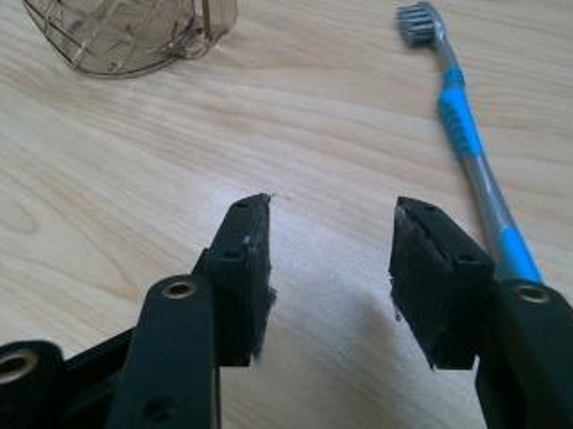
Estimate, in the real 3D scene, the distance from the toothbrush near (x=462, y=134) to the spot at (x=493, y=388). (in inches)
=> 4.0 inches
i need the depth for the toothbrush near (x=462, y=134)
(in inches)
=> 5.6 inches
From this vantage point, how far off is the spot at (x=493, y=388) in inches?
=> 2.5 inches
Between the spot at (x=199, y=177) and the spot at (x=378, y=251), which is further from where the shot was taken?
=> the spot at (x=199, y=177)
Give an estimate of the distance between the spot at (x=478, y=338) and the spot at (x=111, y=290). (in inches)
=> 4.2 inches
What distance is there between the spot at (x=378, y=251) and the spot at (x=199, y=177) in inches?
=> 2.8 inches
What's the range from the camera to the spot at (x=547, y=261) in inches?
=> 4.9 inches
